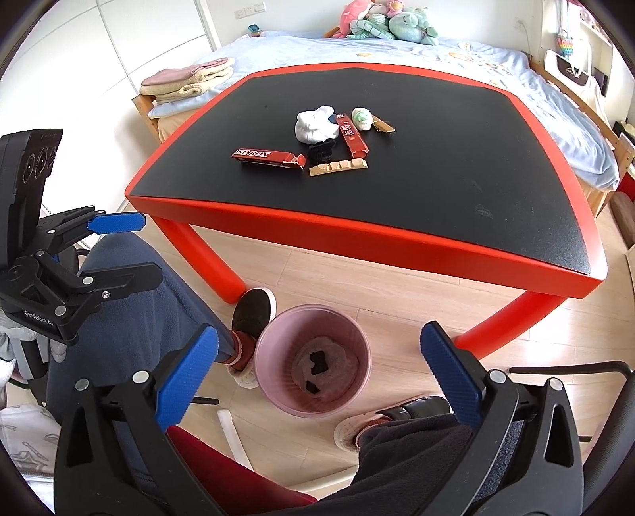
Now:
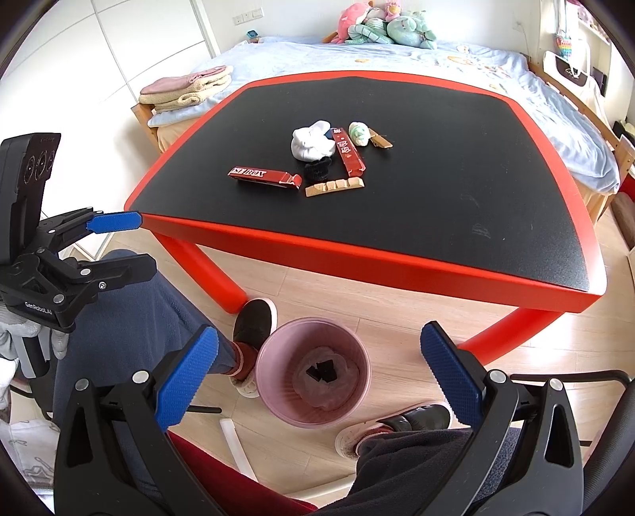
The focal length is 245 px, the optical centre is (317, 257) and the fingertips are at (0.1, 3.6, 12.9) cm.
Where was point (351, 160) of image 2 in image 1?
[354, 142]
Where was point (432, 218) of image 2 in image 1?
[435, 198]
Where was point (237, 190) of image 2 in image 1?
[240, 171]
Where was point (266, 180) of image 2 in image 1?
[270, 160]
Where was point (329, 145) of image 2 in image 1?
[332, 128]
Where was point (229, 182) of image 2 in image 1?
[233, 163]
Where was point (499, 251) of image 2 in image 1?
[502, 231]
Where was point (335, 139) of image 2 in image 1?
[338, 123]
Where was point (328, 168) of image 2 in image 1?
[331, 149]
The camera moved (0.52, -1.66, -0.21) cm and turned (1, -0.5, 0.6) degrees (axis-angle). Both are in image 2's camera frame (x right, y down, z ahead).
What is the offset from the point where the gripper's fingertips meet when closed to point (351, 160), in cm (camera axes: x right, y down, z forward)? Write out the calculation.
Match in image 1: (354, 142)
Lens distortion: too large to triangulate
Estimated depth ≈ 24.5 cm
Right of the camera ≈ 3.6 cm
Down from the camera ≈ -10.3 cm
Offset = (right, down, depth) − fingertips = (3.6, -10.3, 24.5) − (0.1, 3.6, 12.9) = (3.5, -13.9, 11.6) cm
If I closed now, would that point be between the fingertips? no
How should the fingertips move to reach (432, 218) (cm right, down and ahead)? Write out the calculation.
Match in image 1: (435, 198)
Lens distortion: too large to triangulate
Estimated depth ≈ 20.5 cm
Right of the camera ≈ 10.5 cm
Down from the camera ≈ -3.6 cm
Offset = (right, down, depth) − fingertips = (10.5, -3.6, 20.5) − (0.1, 3.6, 12.9) = (10.4, -7.2, 7.6) cm
If I closed now, would that point be between the fingertips? no
